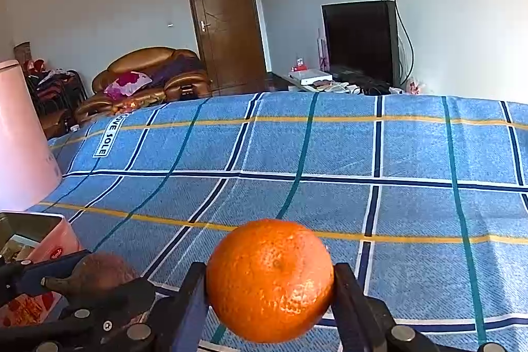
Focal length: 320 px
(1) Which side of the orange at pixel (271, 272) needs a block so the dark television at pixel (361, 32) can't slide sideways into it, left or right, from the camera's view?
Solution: right
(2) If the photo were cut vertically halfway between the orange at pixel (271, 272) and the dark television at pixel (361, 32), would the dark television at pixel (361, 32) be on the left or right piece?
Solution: right
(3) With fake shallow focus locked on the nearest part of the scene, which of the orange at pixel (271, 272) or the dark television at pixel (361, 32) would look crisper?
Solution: the orange
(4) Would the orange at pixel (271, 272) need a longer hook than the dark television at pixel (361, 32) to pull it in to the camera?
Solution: no
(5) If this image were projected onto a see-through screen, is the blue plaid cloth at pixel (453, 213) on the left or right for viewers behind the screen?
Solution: left
